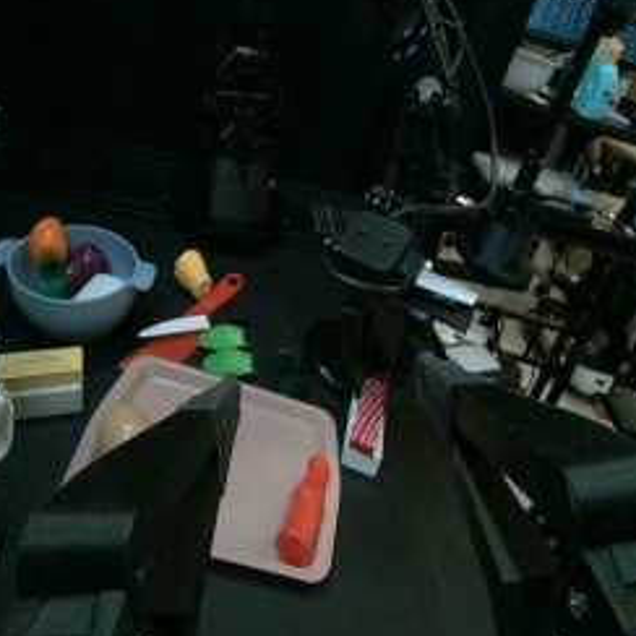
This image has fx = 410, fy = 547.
farther object (the spot at pixel (24, 444) | the spot at pixel (173, 212)): the spot at pixel (173, 212)
the spot at pixel (248, 553) depth estimate: 315 mm
the spot at pixel (217, 254) z-depth: 575 mm
estimated depth of the spot at pixel (14, 118): 668 mm
closer one (the spot at pixel (160, 45), the spot at pixel (248, 444)): the spot at pixel (248, 444)
